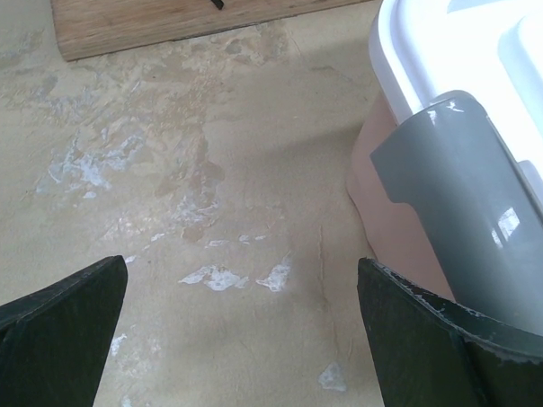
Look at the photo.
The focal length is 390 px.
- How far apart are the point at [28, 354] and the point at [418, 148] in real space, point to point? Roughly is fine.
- 12 cm.
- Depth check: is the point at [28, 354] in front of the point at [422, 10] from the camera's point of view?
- Yes.
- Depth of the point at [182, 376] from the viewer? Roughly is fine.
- 23 cm.
